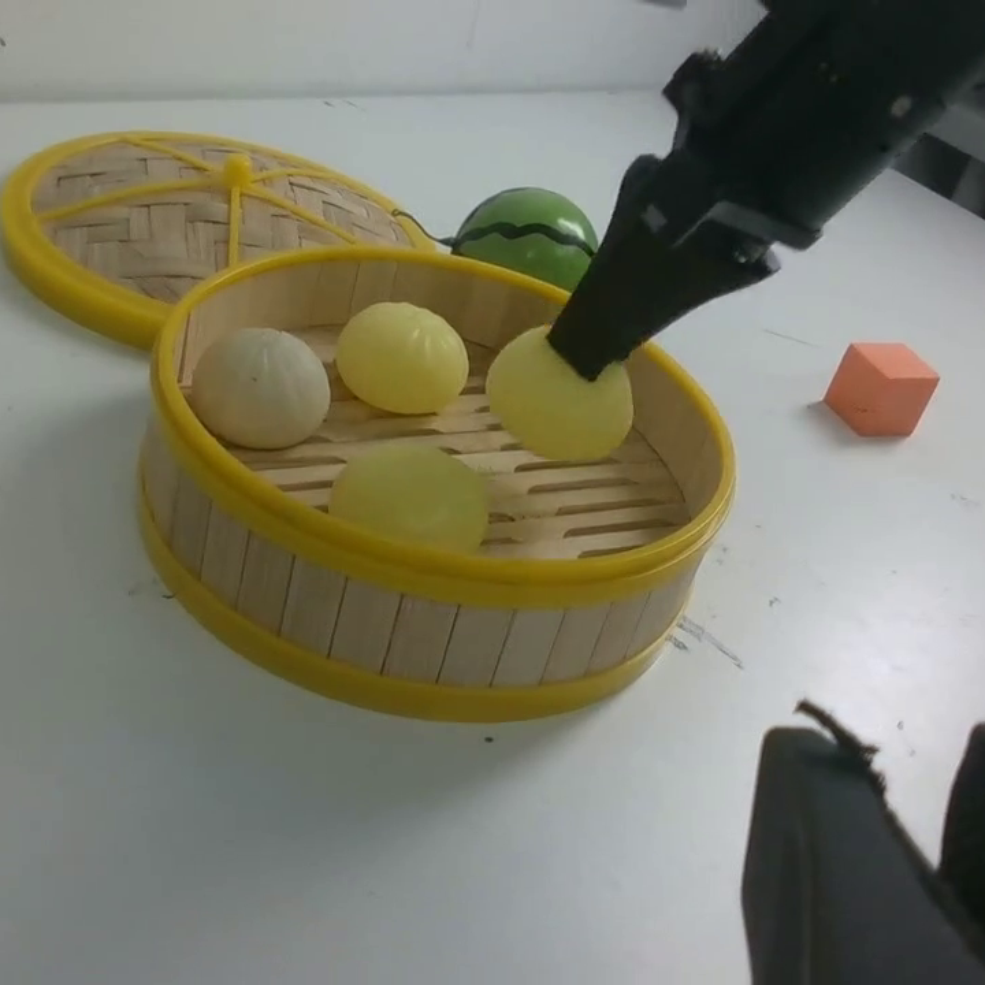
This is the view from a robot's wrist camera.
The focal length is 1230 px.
Which is the smaller physical object here, the steamer basket at [415, 643] or the orange cube at [883, 389]?
a. the steamer basket b. the orange cube
b
can you tell me if the off-white bun is down or up from the woven lid in the picture?
a. up b. down
b
Benchmarked against the steamer basket at [415, 643], is the orange cube at [883, 389] farther or closer from the viewer's standpoint?
a. closer b. farther
b
On the screen, which way vertically is the green striped ball from the orange cube at [883, 389]? Up or down?
a. down b. up
b
To place the steamer basket at [415, 643] at the woven lid, would a person move it down or up in the picture?
a. up b. down
a
depth relative to the camera, the steamer basket at [415, 643] vs the woven lid: farther or closer?
a. farther b. closer
b
Horizontally in the photo, is the path from the green striped ball to the woven lid to the right or to the left?
a. right b. left
b
Which way along the image's horizontal axis does the orange cube at [883, 389] need to go to meet the woven lid? Choose left or right.
a. left b. right
a
